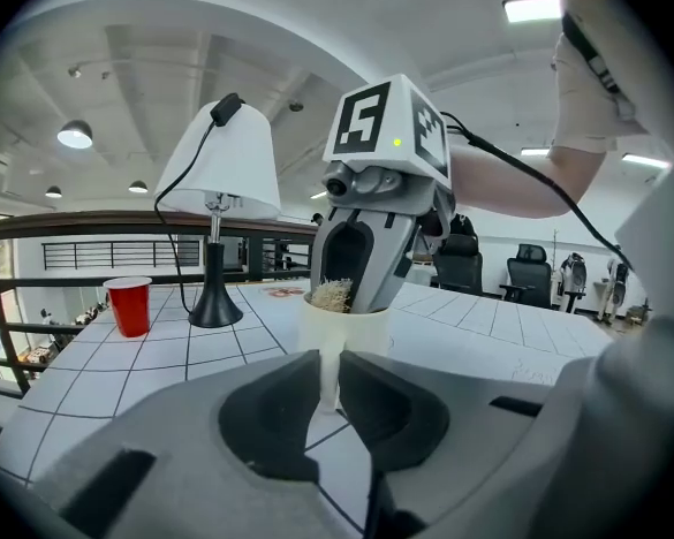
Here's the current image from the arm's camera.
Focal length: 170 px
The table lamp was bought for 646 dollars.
Give the depth of the spot at (411,350) relative to the camera. Reply in plain English.
It's 23.6 centimetres away.
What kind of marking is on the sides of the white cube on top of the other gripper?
Black and white square marker patterns
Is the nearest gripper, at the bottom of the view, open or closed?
It is closed around the handle of the mug.
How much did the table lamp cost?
646 dollars
Say whether the spot at (292,218) sits closer to the lens than the spot at (391,141) does.
Nope.
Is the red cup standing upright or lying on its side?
The red cup is standing upright.
What's the camera depth reading for the spot at (325,267)? Reply in plain English.
Its depth is about 16.4 centimetres.
Of the two, the spot at (331,295) and the spot at (404,314), which is closest to the camera? Reply in plain English.
The spot at (331,295) is nearer the lens.
